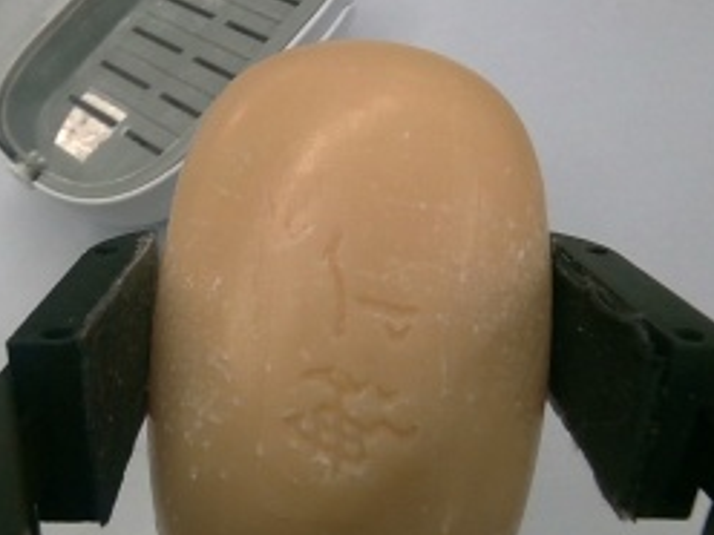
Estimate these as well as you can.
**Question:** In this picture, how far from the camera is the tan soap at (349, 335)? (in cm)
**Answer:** 7.7 centimeters, roughly.

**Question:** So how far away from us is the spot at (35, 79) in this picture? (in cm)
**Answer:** The depth is 20.0 centimeters.

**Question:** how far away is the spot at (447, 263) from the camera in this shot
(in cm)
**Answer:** 8.1 centimeters, roughly.

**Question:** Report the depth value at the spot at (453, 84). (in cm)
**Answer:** The camera is 9.3 centimeters from the spot at (453, 84).

